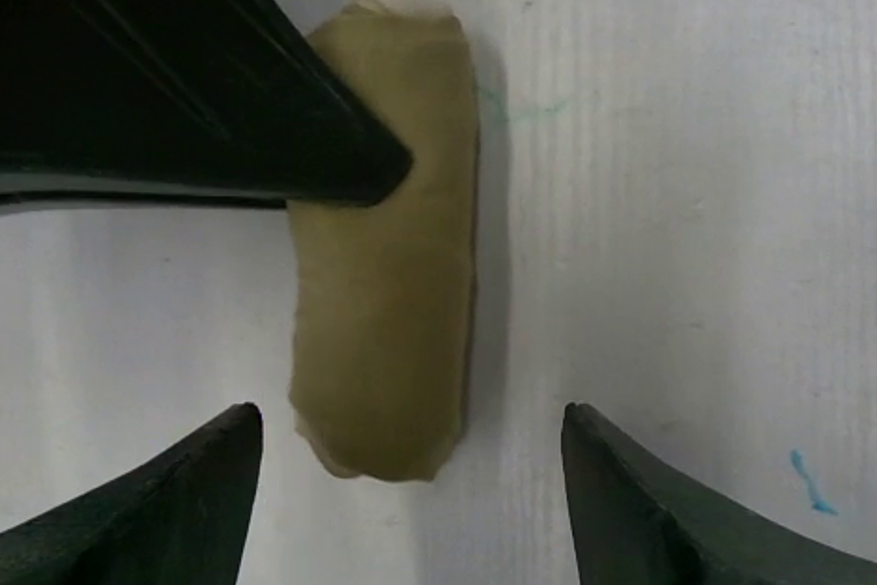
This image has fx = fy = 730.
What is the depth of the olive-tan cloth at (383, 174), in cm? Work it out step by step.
Actual size: about 9.9 cm
Opposite edges: (373, 475), (389, 12)
Apparent size = sqrt((389 - 373)^2 + (475 - 12)^2) = 463 px
Distance from the camera = focal length * actual size / apparent size = 730 * 9.9 / 463 = 15.6 cm
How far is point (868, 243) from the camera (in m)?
0.15
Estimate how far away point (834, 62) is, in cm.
15.1
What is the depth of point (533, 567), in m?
0.19
